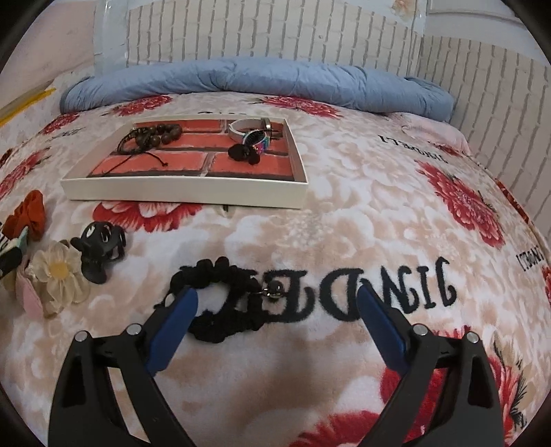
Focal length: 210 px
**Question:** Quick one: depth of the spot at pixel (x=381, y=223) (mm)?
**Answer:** 221 millimetres

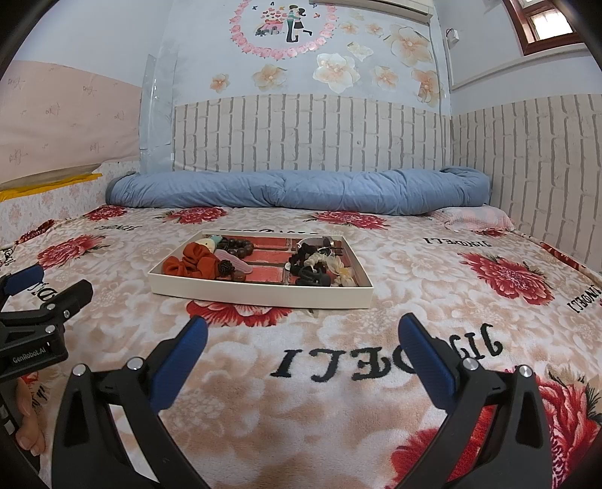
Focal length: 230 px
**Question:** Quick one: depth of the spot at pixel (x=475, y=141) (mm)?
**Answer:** 935 millimetres

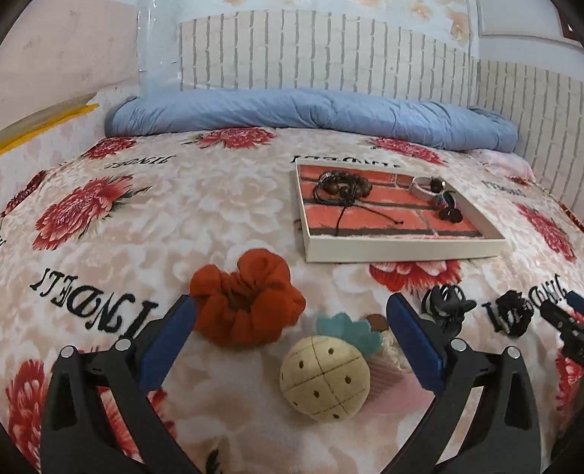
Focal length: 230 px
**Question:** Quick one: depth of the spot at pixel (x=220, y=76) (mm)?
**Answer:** 977 millimetres

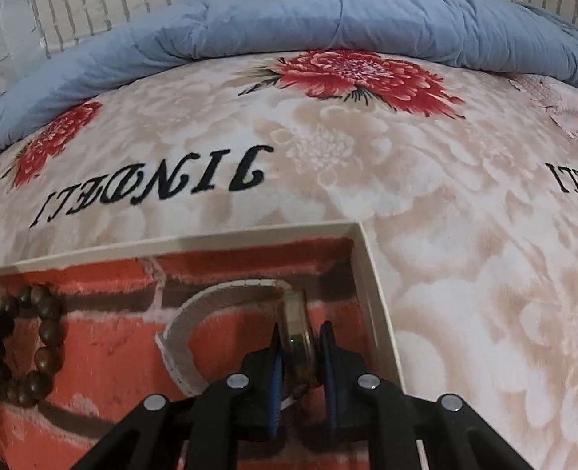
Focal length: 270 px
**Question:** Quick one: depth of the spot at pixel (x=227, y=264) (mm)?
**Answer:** 148 millimetres

